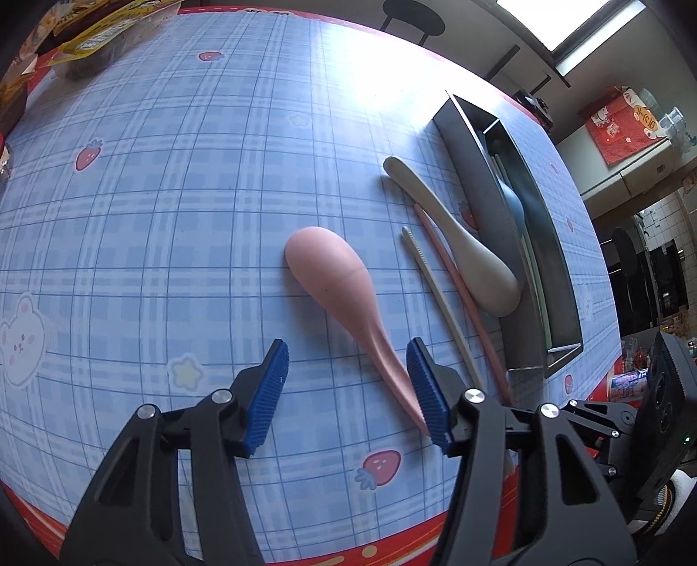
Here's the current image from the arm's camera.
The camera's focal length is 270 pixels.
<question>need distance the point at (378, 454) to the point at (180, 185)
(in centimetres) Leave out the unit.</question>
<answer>19.8</answer>
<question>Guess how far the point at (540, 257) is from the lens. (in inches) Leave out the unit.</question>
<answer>8.9</answer>
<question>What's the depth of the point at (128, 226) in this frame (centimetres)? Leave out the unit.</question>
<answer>11.4</answer>
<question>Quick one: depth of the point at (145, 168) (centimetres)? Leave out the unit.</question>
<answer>12.6</answer>
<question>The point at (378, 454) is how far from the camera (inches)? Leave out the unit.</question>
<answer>5.1</answer>
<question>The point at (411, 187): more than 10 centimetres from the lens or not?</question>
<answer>yep</answer>
